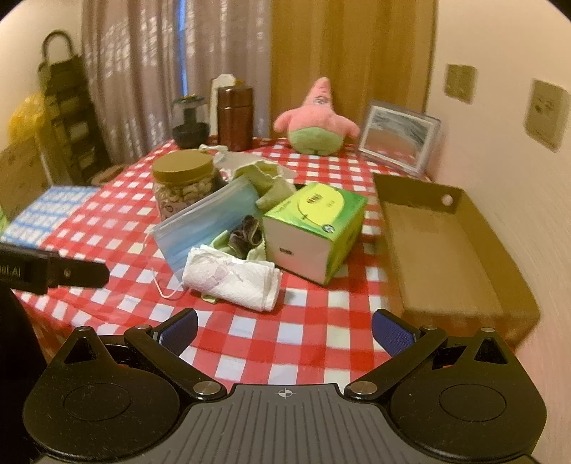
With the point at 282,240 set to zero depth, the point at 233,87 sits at 12.7 inches.
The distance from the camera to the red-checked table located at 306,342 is 10.7 inches.
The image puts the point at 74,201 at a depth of 41.2 inches.
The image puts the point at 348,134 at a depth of 27.3 inches.
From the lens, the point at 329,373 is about 9.6 inches away.
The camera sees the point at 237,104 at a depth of 25.7 inches.
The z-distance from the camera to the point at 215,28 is 47.6 inches.
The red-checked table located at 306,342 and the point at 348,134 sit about 24.2 inches from each other.
